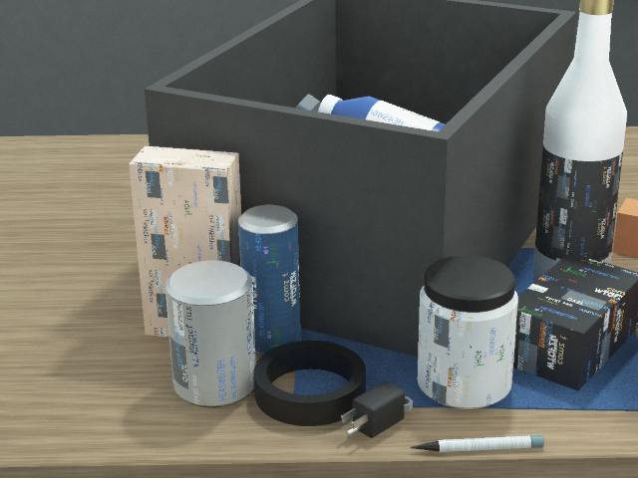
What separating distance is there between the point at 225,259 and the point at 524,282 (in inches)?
12.86

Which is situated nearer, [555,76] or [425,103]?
[555,76]

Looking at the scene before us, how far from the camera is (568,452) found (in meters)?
0.970

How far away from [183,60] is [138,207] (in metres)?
3.522

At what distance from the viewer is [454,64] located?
54.41 inches

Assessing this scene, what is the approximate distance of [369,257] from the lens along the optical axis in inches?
42.26

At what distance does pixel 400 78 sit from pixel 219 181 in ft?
1.448

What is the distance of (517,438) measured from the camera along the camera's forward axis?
3.187 feet

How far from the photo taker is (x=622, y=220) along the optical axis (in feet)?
4.121

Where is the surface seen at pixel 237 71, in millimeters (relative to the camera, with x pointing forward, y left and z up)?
(1233, 84, 174)

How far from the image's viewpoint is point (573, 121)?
1.105 m

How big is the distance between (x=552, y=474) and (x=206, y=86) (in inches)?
19.86

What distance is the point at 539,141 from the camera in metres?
1.269

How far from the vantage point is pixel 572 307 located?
1.055 metres

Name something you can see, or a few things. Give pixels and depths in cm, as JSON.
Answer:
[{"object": "pen", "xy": [483, 443], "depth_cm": 96.9}]

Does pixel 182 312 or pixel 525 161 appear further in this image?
pixel 525 161

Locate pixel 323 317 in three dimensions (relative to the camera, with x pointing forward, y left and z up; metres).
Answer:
(1.126, -0.004, -0.074)

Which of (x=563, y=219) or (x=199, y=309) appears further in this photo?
(x=563, y=219)
